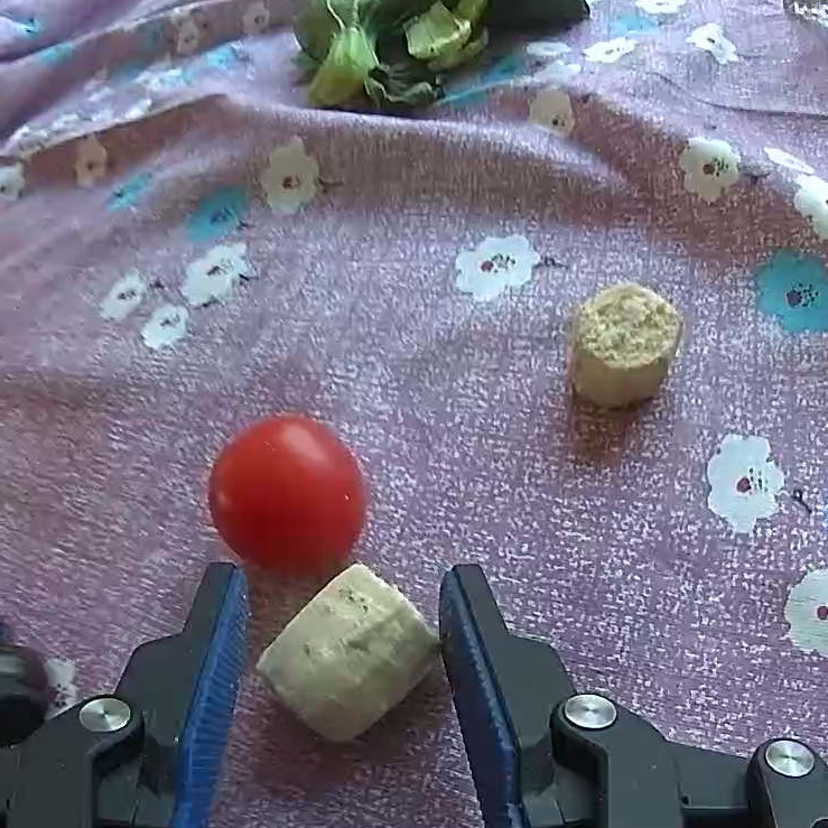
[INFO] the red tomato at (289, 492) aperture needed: 3.3 centimeters
